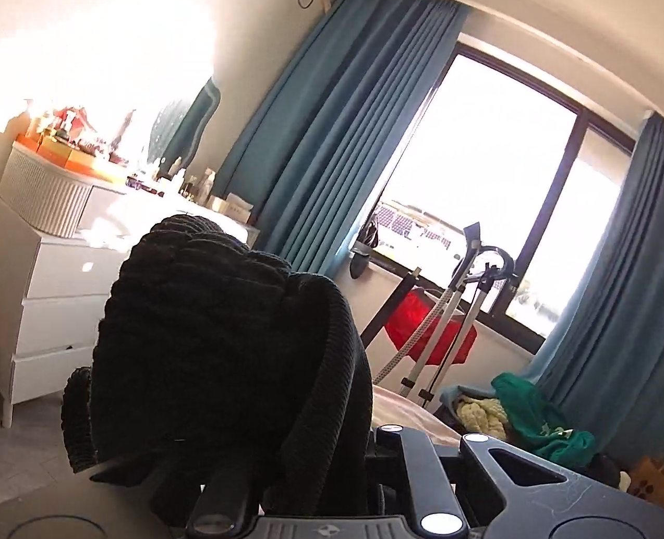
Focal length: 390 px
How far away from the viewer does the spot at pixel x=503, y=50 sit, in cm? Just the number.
181.6
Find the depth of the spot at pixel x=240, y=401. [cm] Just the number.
9.5
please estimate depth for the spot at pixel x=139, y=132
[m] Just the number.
1.209
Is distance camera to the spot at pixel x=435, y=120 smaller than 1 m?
no
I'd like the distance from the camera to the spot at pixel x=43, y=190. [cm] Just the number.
78.2
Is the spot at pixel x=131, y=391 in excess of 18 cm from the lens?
no
